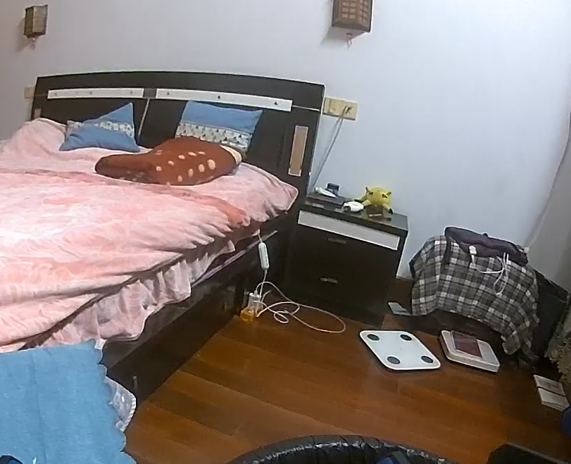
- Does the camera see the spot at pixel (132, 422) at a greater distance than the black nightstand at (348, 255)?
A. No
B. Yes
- A.
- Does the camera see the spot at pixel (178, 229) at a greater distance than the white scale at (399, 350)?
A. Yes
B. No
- B.
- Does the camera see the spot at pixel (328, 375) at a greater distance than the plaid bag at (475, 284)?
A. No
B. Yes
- A.
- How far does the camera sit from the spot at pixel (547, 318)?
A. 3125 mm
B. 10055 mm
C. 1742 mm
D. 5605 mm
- C.
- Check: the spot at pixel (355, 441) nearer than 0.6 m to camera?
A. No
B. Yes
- B.
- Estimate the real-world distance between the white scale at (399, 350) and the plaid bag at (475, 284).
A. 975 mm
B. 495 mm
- B.
